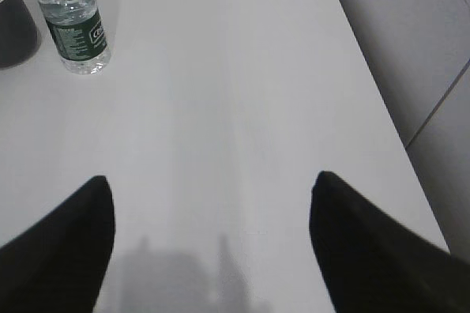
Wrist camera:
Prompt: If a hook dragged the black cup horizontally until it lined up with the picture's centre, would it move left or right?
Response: Right

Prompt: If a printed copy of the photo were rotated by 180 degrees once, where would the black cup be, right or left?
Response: Right

